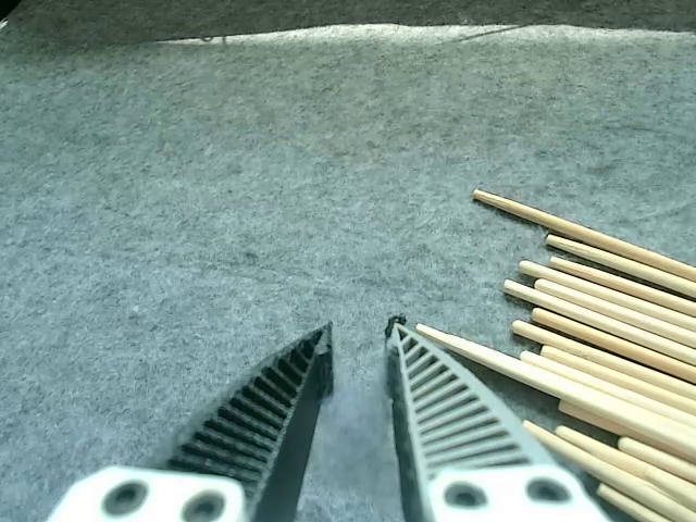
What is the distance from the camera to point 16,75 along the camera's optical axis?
386 mm

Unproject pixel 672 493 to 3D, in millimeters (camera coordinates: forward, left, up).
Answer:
(150, -100, -71)

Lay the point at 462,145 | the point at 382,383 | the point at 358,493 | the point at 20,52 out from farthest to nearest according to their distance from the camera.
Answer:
the point at 20,52, the point at 462,145, the point at 382,383, the point at 358,493

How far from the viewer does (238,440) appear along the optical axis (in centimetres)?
9.2

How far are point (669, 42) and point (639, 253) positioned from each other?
0.163 m

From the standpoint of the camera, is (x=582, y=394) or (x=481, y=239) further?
(x=481, y=239)

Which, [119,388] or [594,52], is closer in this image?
[119,388]

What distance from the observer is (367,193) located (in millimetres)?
254

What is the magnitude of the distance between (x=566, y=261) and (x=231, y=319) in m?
0.148

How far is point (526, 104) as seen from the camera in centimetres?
27.3

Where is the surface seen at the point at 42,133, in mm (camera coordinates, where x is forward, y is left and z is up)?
(332, 206, 86)

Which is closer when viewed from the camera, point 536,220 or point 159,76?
point 536,220

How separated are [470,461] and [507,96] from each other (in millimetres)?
244

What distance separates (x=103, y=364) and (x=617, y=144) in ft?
0.869

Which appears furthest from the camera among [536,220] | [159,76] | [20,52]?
[20,52]

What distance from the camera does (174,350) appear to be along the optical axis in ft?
0.710

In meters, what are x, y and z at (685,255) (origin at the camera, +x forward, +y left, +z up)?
(0.204, -0.140, 0.003)

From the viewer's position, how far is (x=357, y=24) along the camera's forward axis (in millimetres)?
350

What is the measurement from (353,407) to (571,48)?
250mm

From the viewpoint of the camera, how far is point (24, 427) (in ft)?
0.673

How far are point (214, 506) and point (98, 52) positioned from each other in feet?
1.351

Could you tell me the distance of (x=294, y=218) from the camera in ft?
0.824

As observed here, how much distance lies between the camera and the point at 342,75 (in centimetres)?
31.7
